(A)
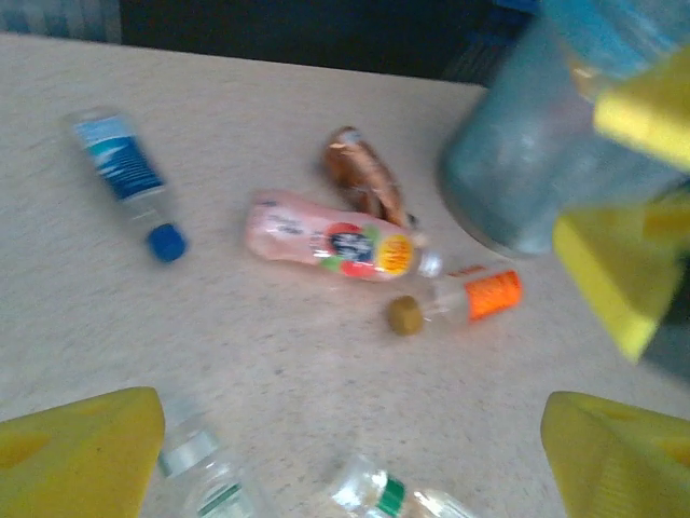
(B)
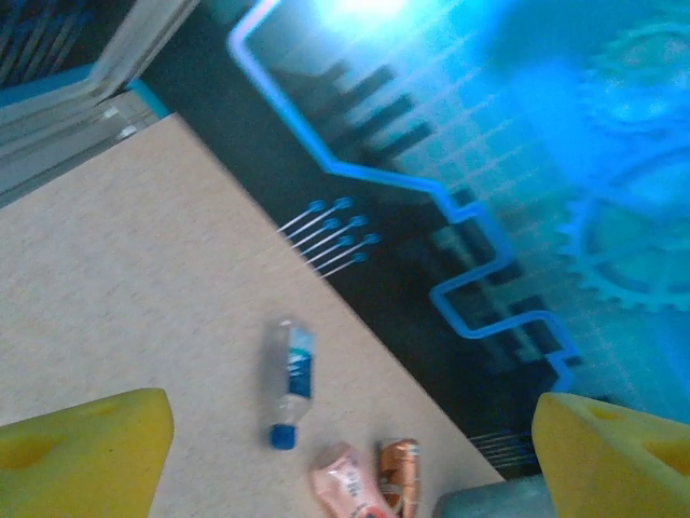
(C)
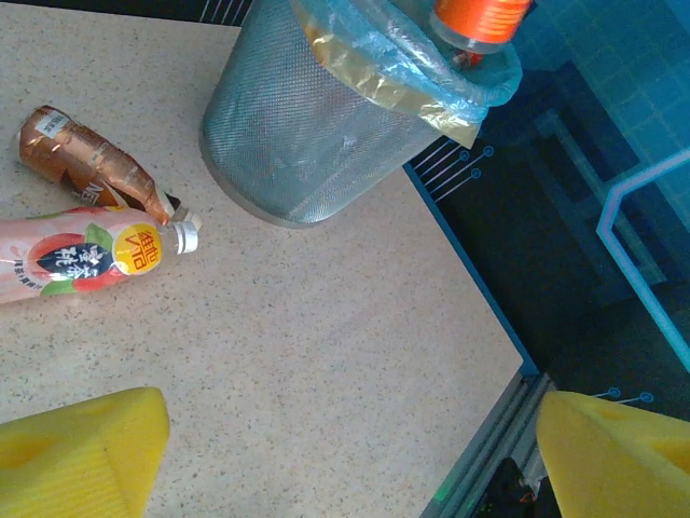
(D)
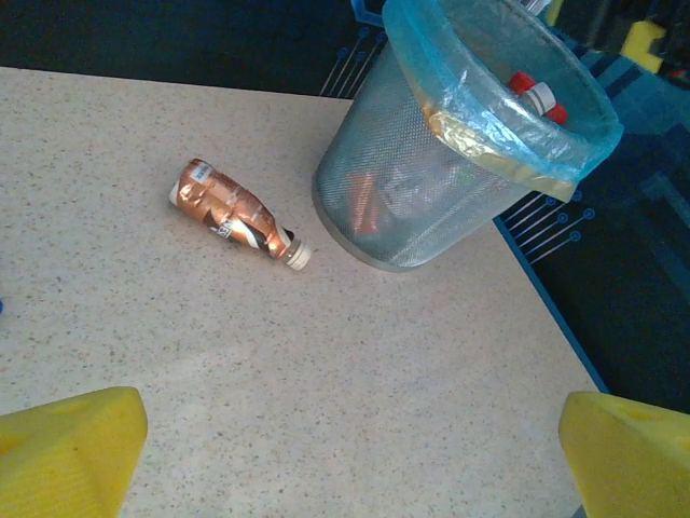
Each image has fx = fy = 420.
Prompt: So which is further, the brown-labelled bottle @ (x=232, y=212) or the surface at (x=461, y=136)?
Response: the brown-labelled bottle @ (x=232, y=212)

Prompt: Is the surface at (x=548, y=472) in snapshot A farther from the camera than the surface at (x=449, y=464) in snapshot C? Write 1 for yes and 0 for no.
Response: 0

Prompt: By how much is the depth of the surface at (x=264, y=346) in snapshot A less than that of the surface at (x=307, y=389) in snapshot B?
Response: 0.127 m

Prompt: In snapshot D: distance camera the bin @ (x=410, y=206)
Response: roughly 0.466 m

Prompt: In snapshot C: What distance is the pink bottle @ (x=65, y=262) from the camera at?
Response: roughly 0.318 m

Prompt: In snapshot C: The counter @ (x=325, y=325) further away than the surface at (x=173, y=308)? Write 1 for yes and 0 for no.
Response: 1

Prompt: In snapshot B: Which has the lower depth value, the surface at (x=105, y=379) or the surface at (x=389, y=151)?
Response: the surface at (x=105, y=379)

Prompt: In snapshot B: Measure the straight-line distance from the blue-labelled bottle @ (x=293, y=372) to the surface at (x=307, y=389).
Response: roughly 0.028 m

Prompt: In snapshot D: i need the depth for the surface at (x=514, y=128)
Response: roughly 0.350 m

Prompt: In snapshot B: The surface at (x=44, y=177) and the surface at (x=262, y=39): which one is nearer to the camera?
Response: the surface at (x=44, y=177)

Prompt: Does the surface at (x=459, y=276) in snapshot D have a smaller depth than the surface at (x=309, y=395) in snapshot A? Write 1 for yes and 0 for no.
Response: 0

